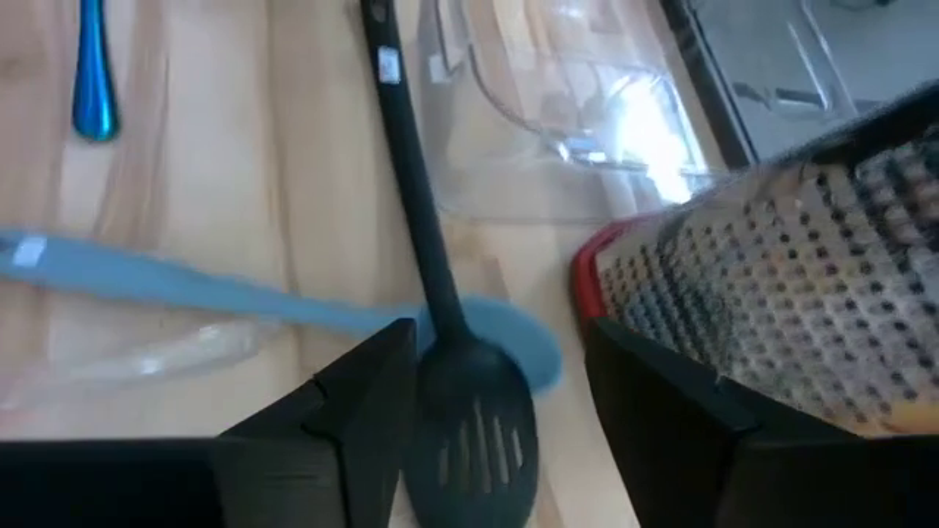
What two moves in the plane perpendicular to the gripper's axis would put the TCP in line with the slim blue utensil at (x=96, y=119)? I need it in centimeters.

19.9 centimeters to the left; 4.1 centimeters up.

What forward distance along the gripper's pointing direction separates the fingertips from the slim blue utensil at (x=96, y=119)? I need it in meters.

0.152 meters.

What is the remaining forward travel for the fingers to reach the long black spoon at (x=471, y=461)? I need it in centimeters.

8.4 centimeters.

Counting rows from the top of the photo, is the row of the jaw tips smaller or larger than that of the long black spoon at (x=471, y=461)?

Smaller.

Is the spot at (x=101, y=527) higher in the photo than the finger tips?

No.

